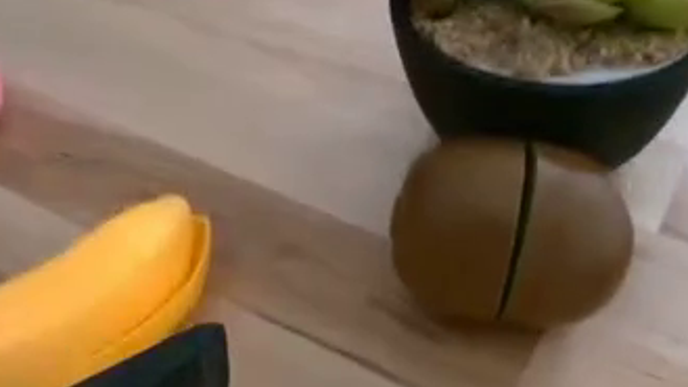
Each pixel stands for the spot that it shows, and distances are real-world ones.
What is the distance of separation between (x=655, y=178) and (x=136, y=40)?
225 millimetres

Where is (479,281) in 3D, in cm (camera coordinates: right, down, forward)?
(3.5, 2.3, 17.1)

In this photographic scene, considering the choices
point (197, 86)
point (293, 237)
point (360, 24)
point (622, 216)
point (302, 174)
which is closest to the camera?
point (622, 216)

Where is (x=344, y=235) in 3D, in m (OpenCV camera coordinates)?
(0.001, 0.014, 0.225)

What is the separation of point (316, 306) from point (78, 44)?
0.590 ft

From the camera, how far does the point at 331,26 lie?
31.1 centimetres

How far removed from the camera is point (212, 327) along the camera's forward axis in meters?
0.10

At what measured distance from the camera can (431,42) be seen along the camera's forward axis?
0.645ft

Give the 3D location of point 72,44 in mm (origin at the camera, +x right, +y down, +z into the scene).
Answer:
(-117, -64, 314)

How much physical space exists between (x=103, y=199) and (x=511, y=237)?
0.15 meters

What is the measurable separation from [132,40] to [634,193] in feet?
0.72

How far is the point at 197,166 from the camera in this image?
254mm

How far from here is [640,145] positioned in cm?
20.3

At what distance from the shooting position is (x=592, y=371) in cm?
18.2

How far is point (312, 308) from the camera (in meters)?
0.21

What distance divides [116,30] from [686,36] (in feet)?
0.79

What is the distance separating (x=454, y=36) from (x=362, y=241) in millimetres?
71

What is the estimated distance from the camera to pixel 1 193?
253mm

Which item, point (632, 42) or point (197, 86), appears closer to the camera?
point (632, 42)

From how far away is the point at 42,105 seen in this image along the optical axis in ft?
0.94

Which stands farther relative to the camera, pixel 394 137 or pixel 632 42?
pixel 394 137

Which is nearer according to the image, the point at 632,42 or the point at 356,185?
the point at 632,42

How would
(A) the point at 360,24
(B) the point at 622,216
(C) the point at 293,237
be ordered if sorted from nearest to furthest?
(B) the point at 622,216 → (C) the point at 293,237 → (A) the point at 360,24
